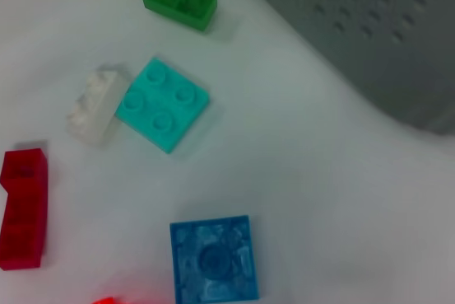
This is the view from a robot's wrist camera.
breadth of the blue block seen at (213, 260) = 0.032 m
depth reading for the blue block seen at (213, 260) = 0.194 m
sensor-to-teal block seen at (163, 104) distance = 0.219 m
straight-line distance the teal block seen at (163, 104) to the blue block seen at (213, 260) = 0.070 m
